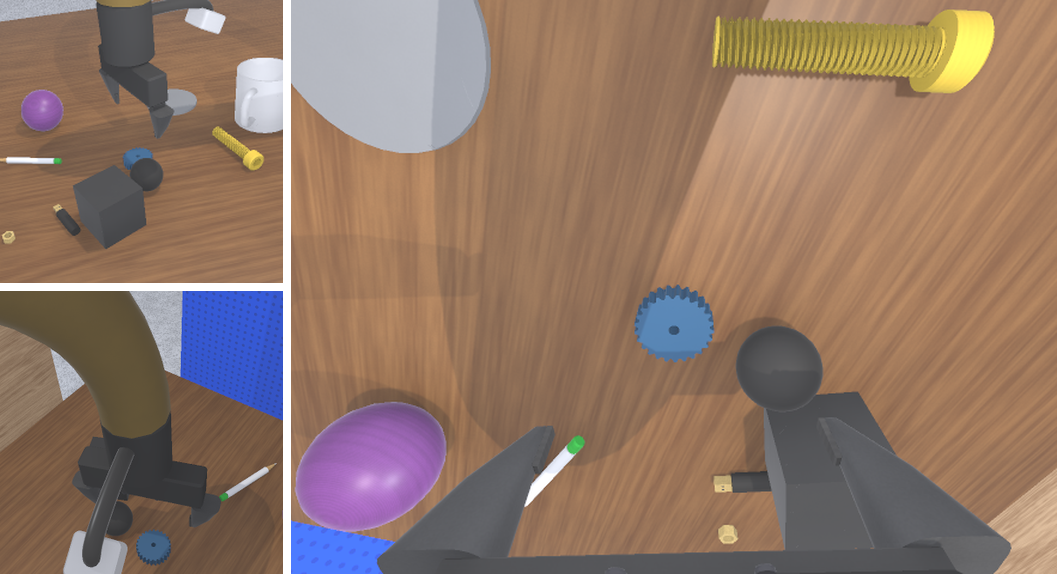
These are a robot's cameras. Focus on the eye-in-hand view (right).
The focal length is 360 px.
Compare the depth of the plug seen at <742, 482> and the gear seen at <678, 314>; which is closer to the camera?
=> Looks like the gear.
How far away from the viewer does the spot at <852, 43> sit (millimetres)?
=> 124 mm from the camera.
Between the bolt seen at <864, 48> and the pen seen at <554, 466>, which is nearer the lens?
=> That would be the bolt.
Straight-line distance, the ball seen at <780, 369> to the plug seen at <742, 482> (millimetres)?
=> Best guess: 125 mm.
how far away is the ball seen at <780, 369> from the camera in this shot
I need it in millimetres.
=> Approximately 164 mm.
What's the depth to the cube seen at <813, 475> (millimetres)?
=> Maybe 174 mm.
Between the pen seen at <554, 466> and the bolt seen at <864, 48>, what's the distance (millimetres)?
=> ~280 mm
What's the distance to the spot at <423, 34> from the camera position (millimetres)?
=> I'd say 139 mm.
